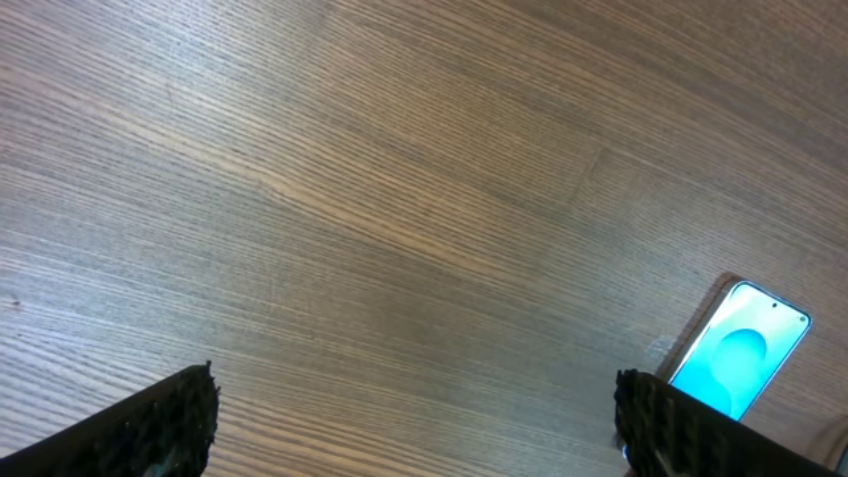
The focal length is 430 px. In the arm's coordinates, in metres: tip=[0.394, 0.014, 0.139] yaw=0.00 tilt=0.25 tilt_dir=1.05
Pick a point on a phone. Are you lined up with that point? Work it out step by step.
Phone: pixel (755, 326)
Spot straight below the gripper: (387, 236)
Offset right in the picture ~ 0.244 m
Offset up in the picture ~ -0.064 m
Picture right, in the arm's axes = (cos(yaw), sin(yaw)) = (cos(0.00), sin(0.00)) = (1.000, 0.000)
Picture up, in the arm's axes = (-sin(yaw), cos(yaw)) = (0.000, 1.000)
Move = offset right * picture right + offset up * picture up = 0.244 * (1.000, 0.000) + (-0.064) * (0.000, 1.000) = (0.244, -0.064) m
Goal = tip + move = (0.394, 0.014) + (0.244, -0.064) = (0.638, -0.050) m
Length of the move = sqrt(0.244**2 + (-0.064)**2) = 0.252 m
Lined up (within 0.02 m)? 0.252 >= 0.02, so no
